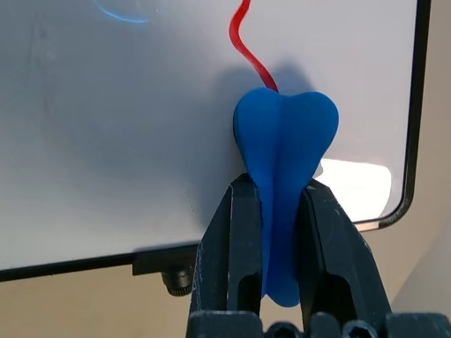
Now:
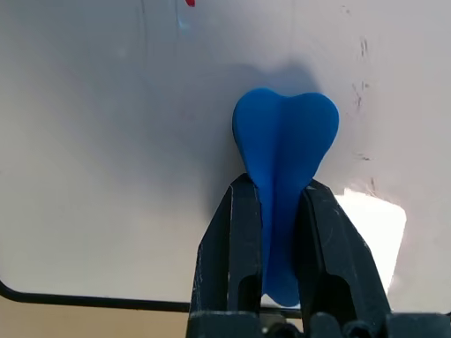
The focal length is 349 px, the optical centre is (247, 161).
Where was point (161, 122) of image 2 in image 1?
[72, 85]
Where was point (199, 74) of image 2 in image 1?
[100, 22]
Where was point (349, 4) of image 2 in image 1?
out of view
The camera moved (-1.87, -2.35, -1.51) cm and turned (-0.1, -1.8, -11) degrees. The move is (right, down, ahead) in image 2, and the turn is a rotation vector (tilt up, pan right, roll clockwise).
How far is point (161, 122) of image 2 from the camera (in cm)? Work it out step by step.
In image 1: (72, 85)
Lens distortion: small
Without the rotation = (72, 85) rotated by (0.1, 1.8, 11) degrees = (103, 55)
Disparity in y = 55 - 122 = -67 px
Pixels from centre = 55 - 161 = -106 px
Depth = (focal length * move down - pixels from centre * move ahead) / disparity = (349 * (-2.35) - (-106) * (-1.51)) / (-67) = (-820.15 - 160.06) / (-67) = -980.21 / (-67) = 14.6 cm
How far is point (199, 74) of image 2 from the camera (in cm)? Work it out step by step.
In image 1: (100, 22)
Lens distortion: small
Without the rotation = (100, 22) rotated by (0.1, 1.8, 11) degrees = (141, -1)
Disparity in y = -1 - 74 = -75 px
Pixels from centre = -1 - 161 = -162 px
Depth = (focal length * move down - pixels from centre * move ahead) / disparity = (349 * (-2.35) - (-162) * (-1.51)) / (-75) = (-820.15 - 244.62) / (-75) = -1064.77 / (-75) = 14.2 cm
